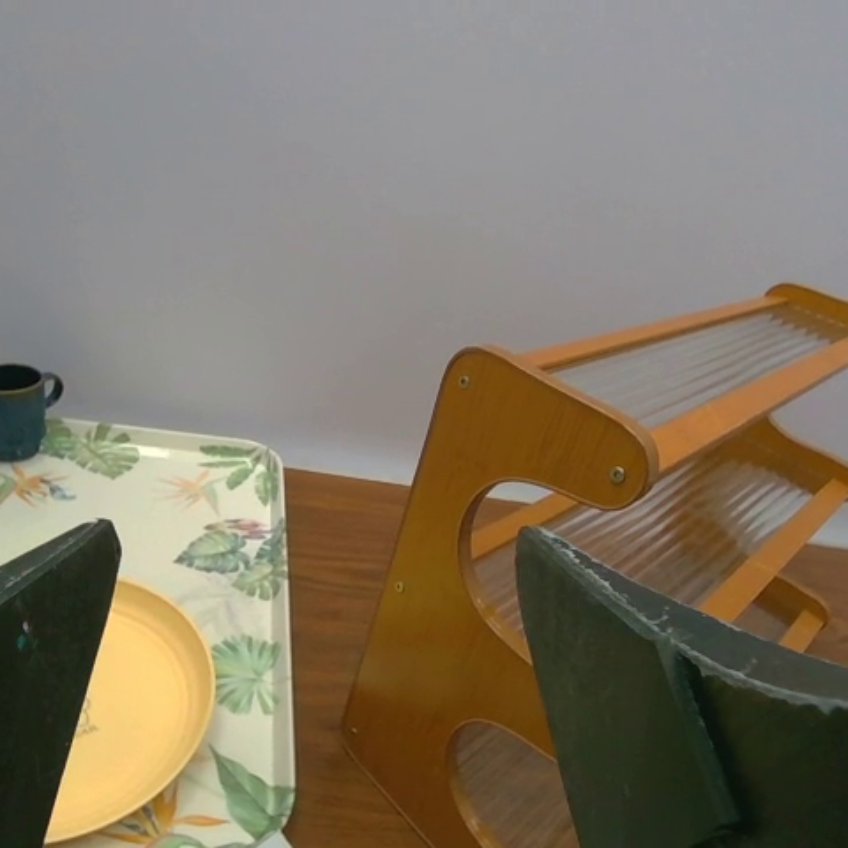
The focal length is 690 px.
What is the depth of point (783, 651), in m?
0.085
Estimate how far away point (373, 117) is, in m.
0.625
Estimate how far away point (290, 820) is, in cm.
42.3
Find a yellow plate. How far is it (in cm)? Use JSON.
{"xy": [151, 696], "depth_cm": 46.3}
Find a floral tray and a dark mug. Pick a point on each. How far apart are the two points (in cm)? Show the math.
Floral tray: at (193, 504), depth ≈ 66.5 cm
Dark mug: at (13, 398), depth ≈ 62.9 cm
Offset across the image ≈ 18.8 cm
Depth offset = 66.5 − 62.9 = 3.6 cm
Total distance = √(offset across the image² + depth offset²) = √(18.8² + 3.6²) = 19.1 cm
